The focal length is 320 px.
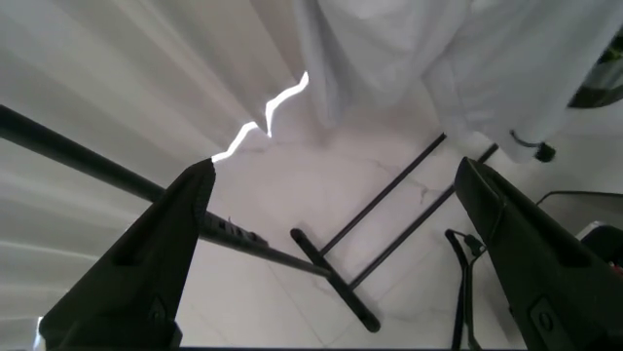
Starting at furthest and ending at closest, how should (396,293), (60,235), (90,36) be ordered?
1. (60,235)
2. (396,293)
3. (90,36)

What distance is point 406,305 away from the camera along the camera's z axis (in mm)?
909

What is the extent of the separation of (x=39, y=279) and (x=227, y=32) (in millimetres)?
1078

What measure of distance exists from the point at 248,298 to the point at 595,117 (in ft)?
4.01

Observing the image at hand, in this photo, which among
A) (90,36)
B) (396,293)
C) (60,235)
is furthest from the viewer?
(60,235)

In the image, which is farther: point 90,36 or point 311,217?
point 311,217

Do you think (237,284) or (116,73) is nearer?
(116,73)

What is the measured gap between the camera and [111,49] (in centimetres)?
83.6

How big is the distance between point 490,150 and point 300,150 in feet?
2.12

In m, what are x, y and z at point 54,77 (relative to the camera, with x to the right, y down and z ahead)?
(-0.644, -0.249, 0.796)

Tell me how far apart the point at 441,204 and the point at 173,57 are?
36.65 inches

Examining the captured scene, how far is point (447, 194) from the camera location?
0.98 metres

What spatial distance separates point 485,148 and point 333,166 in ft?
1.63

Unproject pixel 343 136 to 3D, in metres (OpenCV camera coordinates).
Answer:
(0.128, -0.146, 1.188)

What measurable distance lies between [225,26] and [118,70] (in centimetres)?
34.0

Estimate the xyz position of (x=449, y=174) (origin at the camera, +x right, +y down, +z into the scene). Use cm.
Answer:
(44.6, -0.6, 100.6)

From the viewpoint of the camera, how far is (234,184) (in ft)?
4.15

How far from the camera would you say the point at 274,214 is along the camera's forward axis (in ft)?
3.79

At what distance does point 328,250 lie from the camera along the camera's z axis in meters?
1.04

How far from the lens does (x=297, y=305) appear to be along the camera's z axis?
100.8 centimetres

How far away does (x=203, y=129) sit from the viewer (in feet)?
3.92

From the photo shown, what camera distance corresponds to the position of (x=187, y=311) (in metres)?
1.12

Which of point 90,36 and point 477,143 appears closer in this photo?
point 90,36
